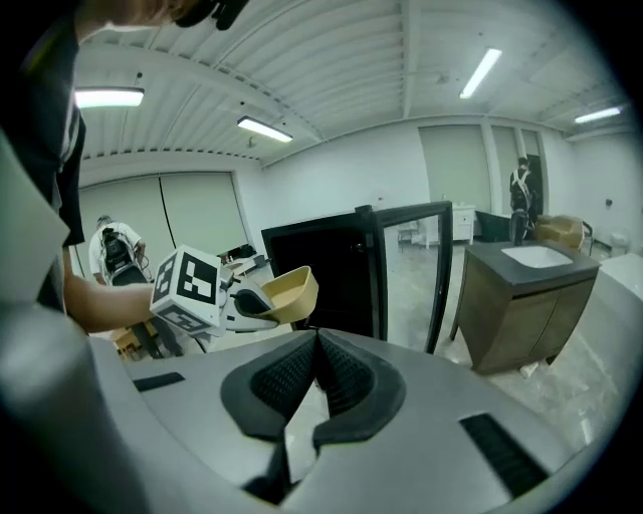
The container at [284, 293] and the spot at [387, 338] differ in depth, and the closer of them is the container at [284, 293].
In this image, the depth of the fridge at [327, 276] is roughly 0.56 m.
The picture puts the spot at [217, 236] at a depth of 3.00 m.
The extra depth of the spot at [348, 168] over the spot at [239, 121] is 1.63 m.
